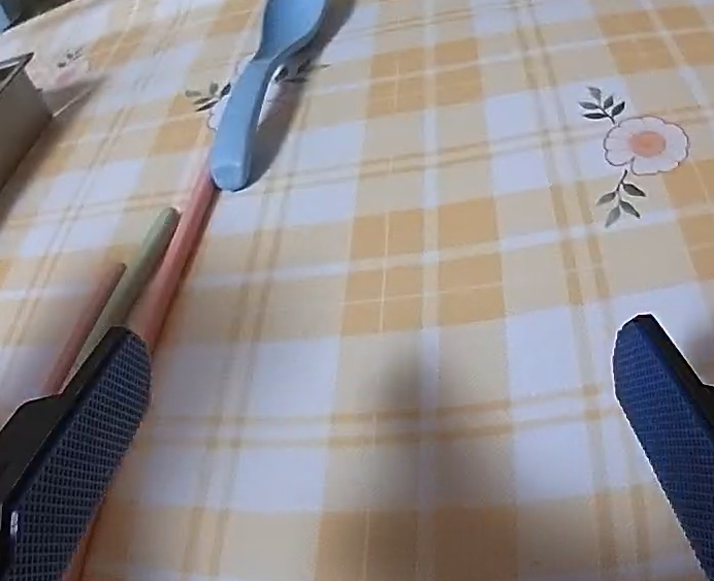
- Quick one: depth of the surface at (x=646, y=43)? Report lengths in millimeters. Just the number.
= 232
- which of the surface at (x=163, y=418) and the surface at (x=555, y=385) does the camera see from farther away
= surface at (x=163, y=418)
- For my depth test, please say which of the surface at (x=589, y=206) and the surface at (x=234, y=538) is the farther object.
= surface at (x=589, y=206)
